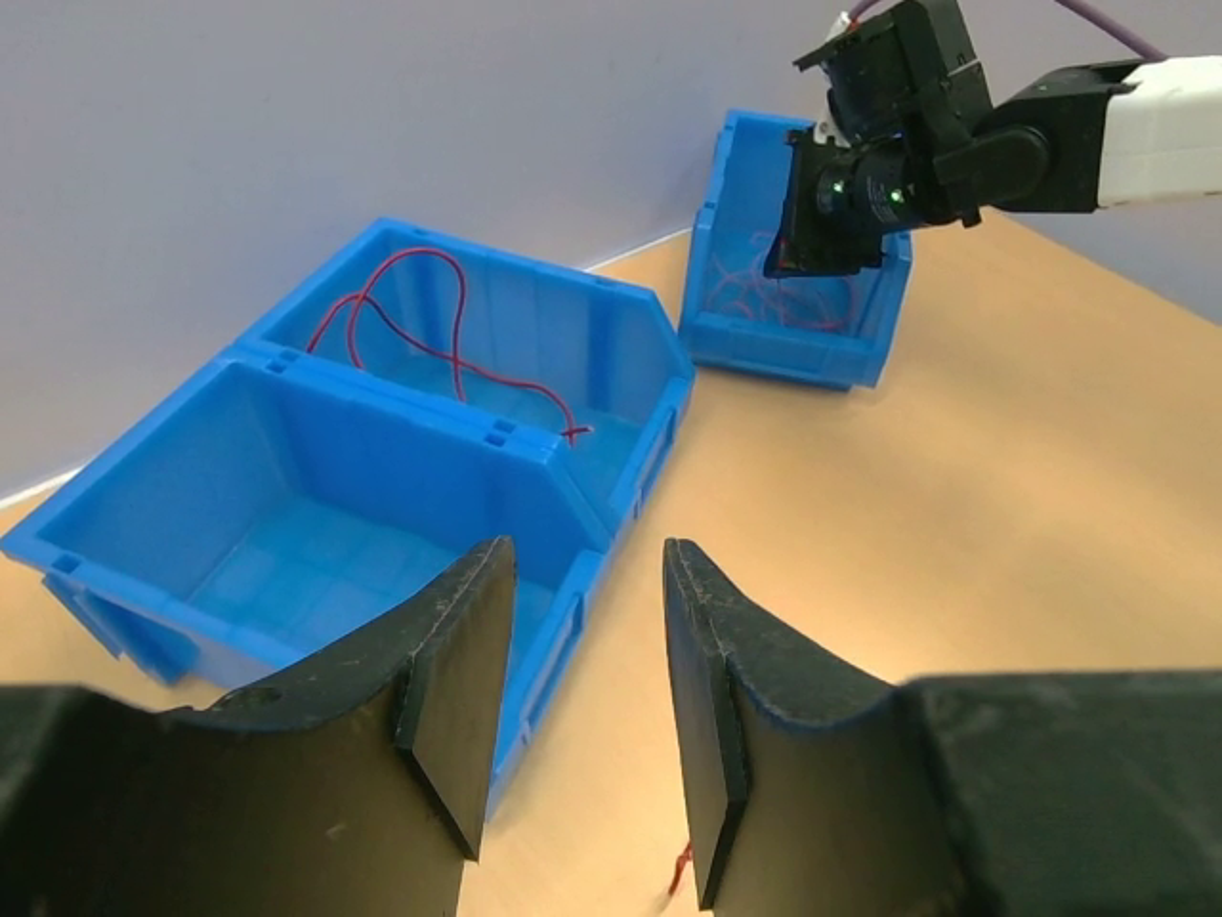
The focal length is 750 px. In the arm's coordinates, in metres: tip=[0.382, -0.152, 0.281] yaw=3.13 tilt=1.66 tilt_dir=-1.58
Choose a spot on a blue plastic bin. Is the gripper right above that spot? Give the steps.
Blue plastic bin: pixel (749, 325)
Where the gripper would land: (590, 911)
Offset right in the picture ~ 0.109 m
Offset up in the picture ~ 0.365 m
Picture right, in the arm's axes = (cos(yaw), sin(yaw)) = (cos(3.13), sin(3.13)) = (-1.000, 0.012)
Picture up, in the arm's axes = (-sin(yaw), cos(yaw)) = (-0.012, -1.000)
Move = offset right * picture right + offset up * picture up = 0.109 * (-1.000, 0.012) + 0.365 * (-0.012, -1.000) = (-0.113, -0.364) m
Target = tip + move = (0.382, -0.152) + (-0.113, -0.364) = (0.269, -0.516) m
Distance to move = sqrt((-0.113)**2 + (-0.364)**2) = 0.381 m
Lined up (within 0.02 m)? 0.381 >= 0.02, so no
